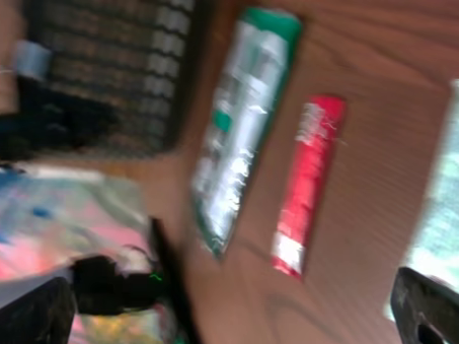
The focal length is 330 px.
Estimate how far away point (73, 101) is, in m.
0.370
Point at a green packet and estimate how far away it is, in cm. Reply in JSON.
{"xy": [266, 29], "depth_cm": 34.3}
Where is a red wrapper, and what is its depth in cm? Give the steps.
Position in the image: (325, 107)
Edges: (281, 270), (328, 95)
Apparent span = √((328 − 281)² + (270 − 95)²) = 181 px
Real span ≈ 15.8 cm
Distance = focal length × real span / apparent span = 330 × 15.8 / 181 = 28.8 cm
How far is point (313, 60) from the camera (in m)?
0.293
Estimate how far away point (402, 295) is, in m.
0.090
